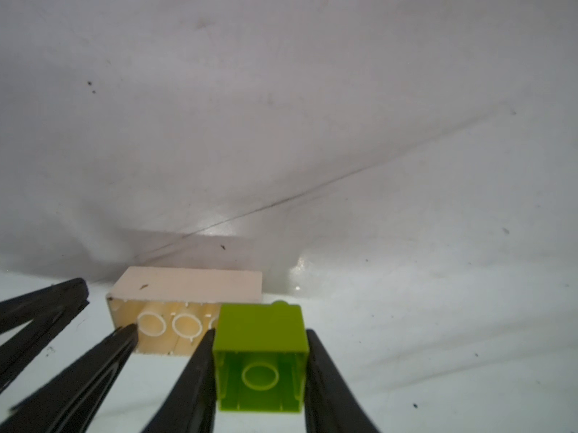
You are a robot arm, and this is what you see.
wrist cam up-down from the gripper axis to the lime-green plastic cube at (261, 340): 0.014 meters up.
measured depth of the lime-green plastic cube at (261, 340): 0.082 meters.
